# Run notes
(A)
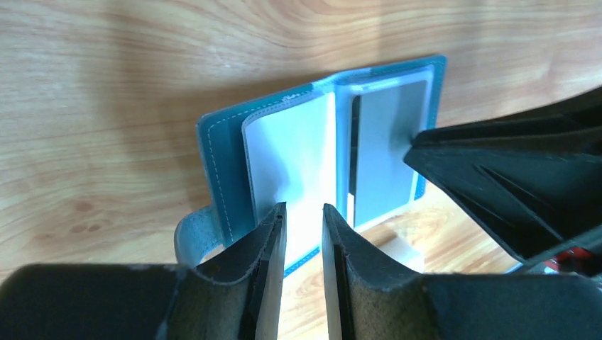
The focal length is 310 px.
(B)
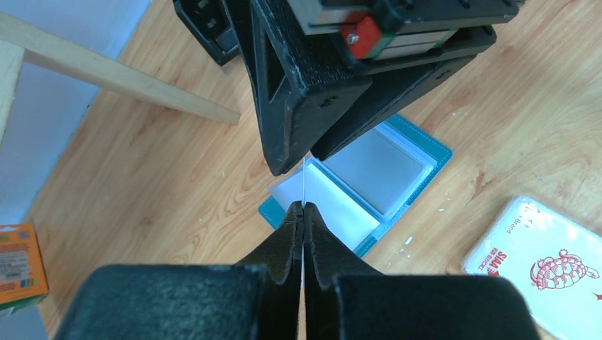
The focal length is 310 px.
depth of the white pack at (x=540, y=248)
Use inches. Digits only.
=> 8.0
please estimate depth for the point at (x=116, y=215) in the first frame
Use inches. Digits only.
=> 5.2
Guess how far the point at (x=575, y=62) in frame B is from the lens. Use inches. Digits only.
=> 8.9
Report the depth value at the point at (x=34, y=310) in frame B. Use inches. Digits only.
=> 20.3
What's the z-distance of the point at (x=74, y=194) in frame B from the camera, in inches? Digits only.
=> 19.8
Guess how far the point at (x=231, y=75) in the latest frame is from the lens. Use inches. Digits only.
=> 14.8
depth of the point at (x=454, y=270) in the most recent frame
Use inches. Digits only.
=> 9.8
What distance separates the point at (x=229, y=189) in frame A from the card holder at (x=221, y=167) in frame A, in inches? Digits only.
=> 0.4
